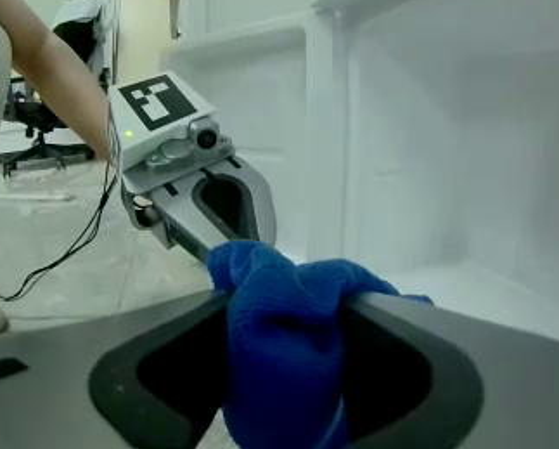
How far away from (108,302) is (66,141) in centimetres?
208.5

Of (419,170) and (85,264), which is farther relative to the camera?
(85,264)

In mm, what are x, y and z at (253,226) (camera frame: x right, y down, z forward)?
(-21, 2, 212)

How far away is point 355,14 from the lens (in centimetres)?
20.6

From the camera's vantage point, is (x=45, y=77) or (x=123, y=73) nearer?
(x=45, y=77)

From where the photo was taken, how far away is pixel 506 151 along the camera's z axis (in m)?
0.247

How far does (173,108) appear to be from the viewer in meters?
0.192

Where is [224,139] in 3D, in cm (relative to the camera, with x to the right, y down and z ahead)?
(-5.0, -7.5, 22.3)

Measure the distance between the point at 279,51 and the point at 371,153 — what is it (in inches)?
6.77

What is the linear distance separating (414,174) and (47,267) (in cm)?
68.1

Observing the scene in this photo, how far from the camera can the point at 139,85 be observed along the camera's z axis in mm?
184

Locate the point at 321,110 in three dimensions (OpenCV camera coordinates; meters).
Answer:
(0.046, -0.122, 0.261)

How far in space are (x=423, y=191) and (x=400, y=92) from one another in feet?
0.421

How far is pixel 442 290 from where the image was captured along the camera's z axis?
0.959 feet

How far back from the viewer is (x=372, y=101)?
247mm

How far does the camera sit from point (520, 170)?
23.7 centimetres

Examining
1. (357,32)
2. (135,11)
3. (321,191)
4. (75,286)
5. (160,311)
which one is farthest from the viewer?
(135,11)

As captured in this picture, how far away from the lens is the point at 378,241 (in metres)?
0.313

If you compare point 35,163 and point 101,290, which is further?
point 35,163

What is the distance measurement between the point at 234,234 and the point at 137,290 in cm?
33.1

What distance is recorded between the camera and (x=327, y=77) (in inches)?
9.63

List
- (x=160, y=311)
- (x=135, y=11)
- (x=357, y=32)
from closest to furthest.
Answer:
1. (x=160, y=311)
2. (x=357, y=32)
3. (x=135, y=11)

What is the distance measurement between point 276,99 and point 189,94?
0.144m
